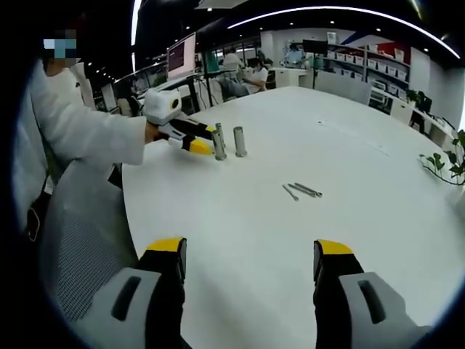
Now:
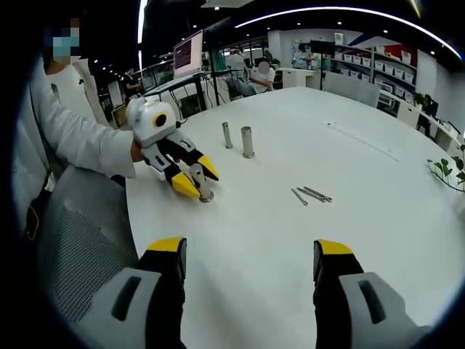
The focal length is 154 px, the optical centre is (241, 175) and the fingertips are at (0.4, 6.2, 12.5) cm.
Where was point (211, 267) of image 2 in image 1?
[208, 264]
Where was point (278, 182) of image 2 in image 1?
[270, 179]
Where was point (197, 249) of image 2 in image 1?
[196, 249]
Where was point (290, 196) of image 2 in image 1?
[282, 193]
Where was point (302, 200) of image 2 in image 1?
[293, 195]
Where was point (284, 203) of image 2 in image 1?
[276, 200]
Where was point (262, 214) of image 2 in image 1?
[255, 210]
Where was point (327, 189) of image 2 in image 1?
[317, 184]
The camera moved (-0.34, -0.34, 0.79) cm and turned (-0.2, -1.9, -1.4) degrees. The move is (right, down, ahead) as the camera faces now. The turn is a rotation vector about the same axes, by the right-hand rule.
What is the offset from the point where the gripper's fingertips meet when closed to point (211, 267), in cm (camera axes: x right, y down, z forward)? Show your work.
Match in image 1: (208, 264)
Lens distortion: too large to triangulate
Depth ≈ 16.6 cm
Right of the camera ≈ -3.7 cm
Down from the camera ≈ 11.4 cm
From the fingertips = (right, down, depth) − fingertips = (-3.7, 11.4, 16.6) − (0.4, 6.2, 12.5) = (-4.1, 5.2, 4.1) cm
Between the fingers? no
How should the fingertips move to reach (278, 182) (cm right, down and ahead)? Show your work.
Match in image 1: (270, 179)
Lens distortion: small
Without the rotation = (270, 179) rotated by (0.2, 1.9, 1.4) degrees = (275, 179)
Shift in x = 275 − 278 = -3 px, too small to triangulate
Depth ≈ 26.4 cm
Right of the camera ≈ 6.5 cm
Down from the camera ≈ 1.1 cm
From the fingertips = (right, down, depth) − fingertips = (6.5, 1.1, 26.4) − (0.4, 6.2, 12.5) = (6.1, -5.1, 13.9) cm
Between the fingers? no
